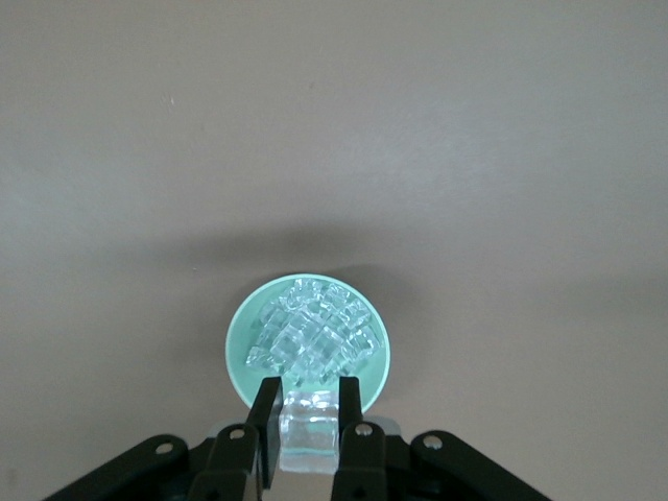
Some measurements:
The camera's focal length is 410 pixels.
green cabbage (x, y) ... Not visible
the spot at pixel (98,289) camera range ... 38 cm
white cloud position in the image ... Can't see any white cloud
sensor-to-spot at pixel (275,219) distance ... 36 cm
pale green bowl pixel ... (239,343)
